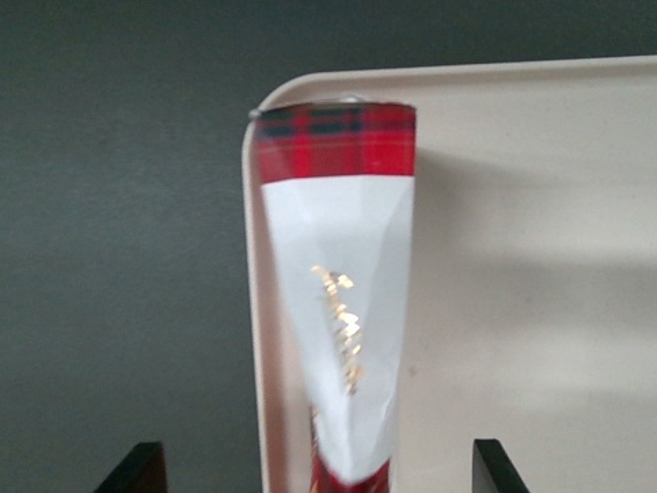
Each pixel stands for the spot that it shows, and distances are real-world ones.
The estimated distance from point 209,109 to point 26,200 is 10 centimeters.
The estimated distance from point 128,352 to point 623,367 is 23 centimeters.
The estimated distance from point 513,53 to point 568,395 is 15 centimeters.
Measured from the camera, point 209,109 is 24 centimeters away.
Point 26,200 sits 25 centimeters from the camera.
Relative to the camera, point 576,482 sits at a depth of 23 centimeters.
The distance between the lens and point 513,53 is 22 centimeters.
